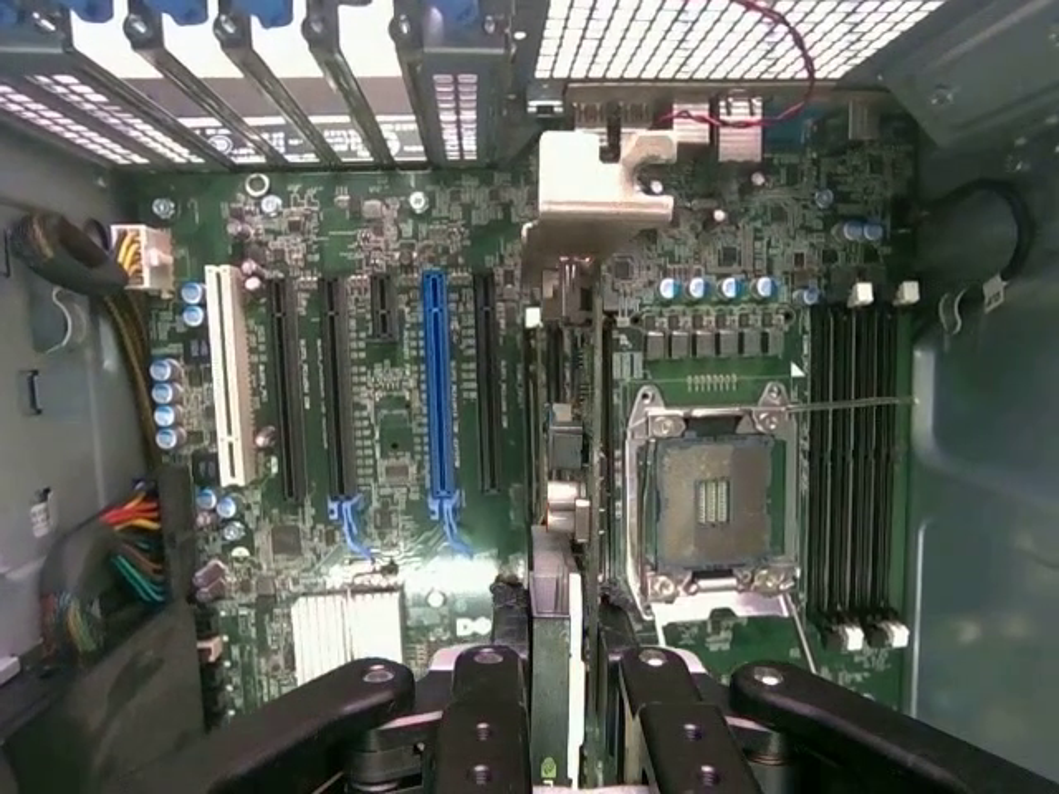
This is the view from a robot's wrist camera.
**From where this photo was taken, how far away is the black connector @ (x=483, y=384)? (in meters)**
approx. 0.269 m

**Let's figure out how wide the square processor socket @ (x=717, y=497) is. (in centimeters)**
approx. 5.1 cm

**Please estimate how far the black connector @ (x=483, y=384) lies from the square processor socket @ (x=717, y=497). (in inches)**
approx. 4.4 in

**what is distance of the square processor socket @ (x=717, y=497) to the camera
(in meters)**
approx. 0.283 m

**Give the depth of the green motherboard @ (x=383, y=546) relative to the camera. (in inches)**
approx. 10.8 in

